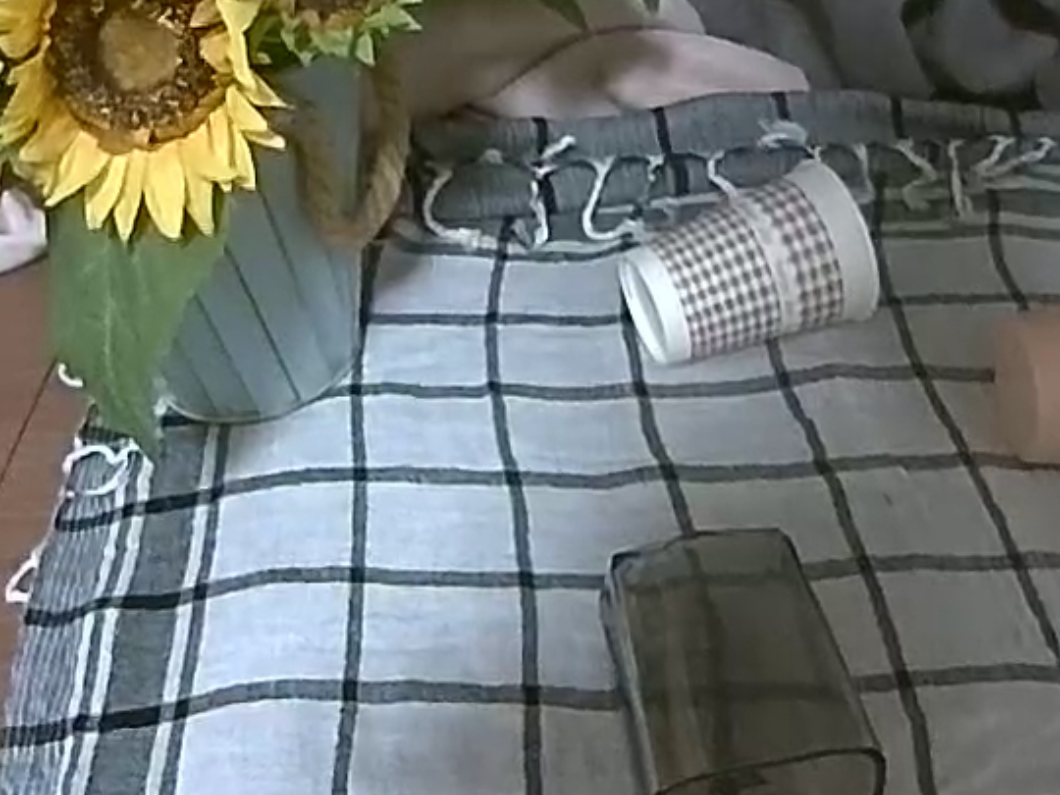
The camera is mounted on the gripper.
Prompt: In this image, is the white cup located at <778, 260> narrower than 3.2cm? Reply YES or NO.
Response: NO.

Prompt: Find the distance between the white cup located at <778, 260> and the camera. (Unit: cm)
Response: 46.6

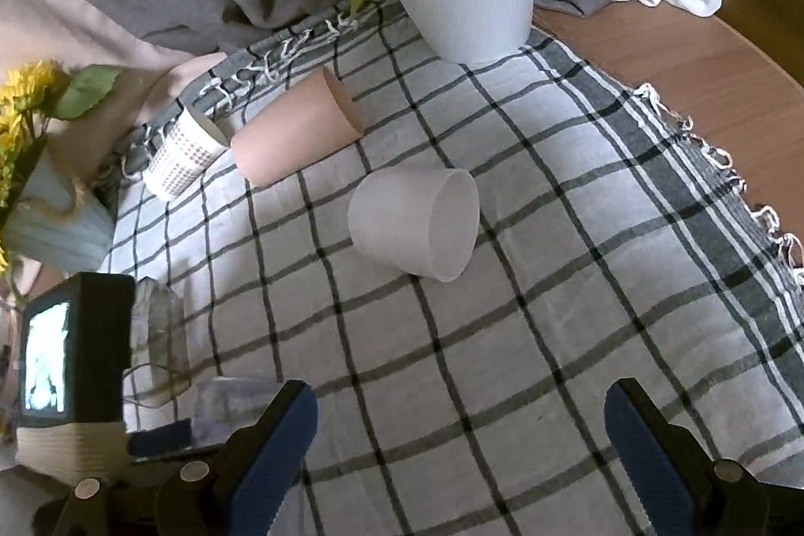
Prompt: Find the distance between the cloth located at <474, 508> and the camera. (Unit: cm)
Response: 20.8

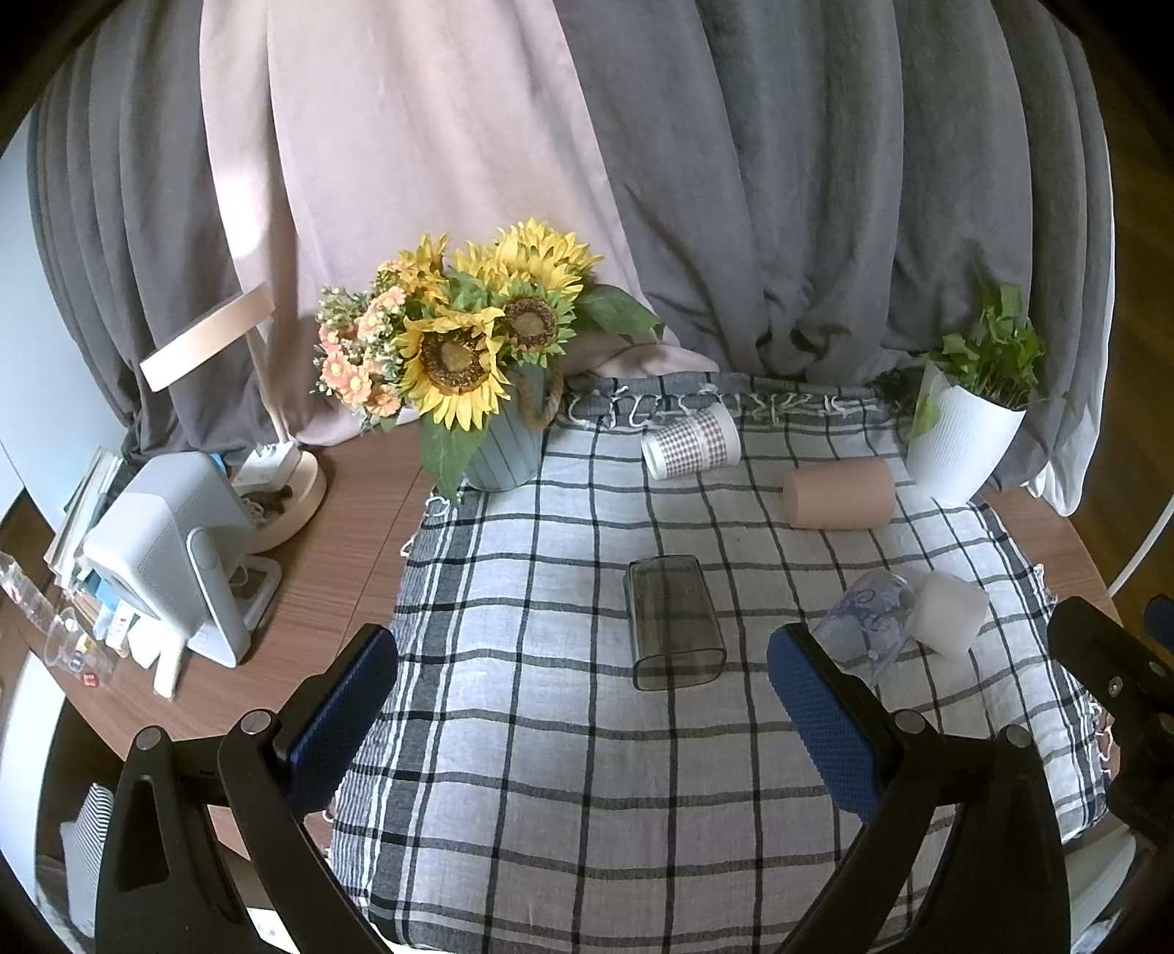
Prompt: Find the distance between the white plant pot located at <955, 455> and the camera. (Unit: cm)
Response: 37.5

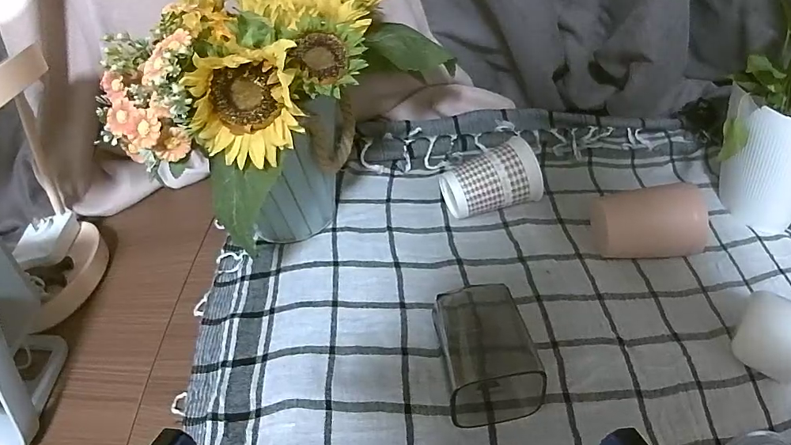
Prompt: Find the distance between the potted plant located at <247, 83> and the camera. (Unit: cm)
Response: 31.6

